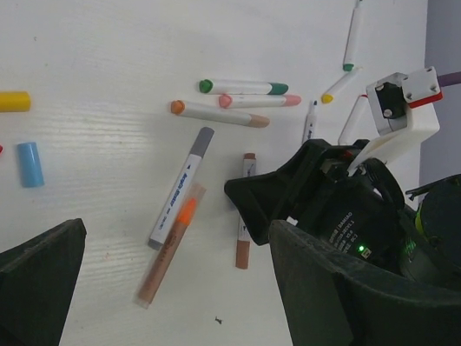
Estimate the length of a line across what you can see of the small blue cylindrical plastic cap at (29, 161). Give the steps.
Real size ≈ 3.0 cm
Endpoints: (27, 143), (33, 187)
Apparent size = sqrt((33 - 27)^2 + (187 - 143)^2) = 44 px
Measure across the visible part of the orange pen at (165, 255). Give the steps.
Real size ≈ 11.9 cm
Endpoints: (141, 304), (200, 185)
Apparent size = sqrt((200 - 141)^2 + (304 - 185)^2) = 133 px
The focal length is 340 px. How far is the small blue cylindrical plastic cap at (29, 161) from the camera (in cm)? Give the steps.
Depth = focal length * real size / apparent size = 340 * 3.0 / 44 = 23.2 cm
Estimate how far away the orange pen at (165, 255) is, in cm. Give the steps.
Depth = focal length * real size / apparent size = 340 * 11.9 / 133 = 30.4 cm
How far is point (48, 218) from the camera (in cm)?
24.3
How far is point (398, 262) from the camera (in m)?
0.203
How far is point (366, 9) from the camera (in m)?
0.498
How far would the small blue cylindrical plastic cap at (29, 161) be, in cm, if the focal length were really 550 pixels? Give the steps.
Depth = focal length * real size / apparent size = 550 * 3.0 / 44 = 37.5 cm
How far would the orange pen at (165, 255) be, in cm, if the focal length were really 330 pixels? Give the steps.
Depth = focal length * real size / apparent size = 330 * 11.9 / 133 = 29.5 cm
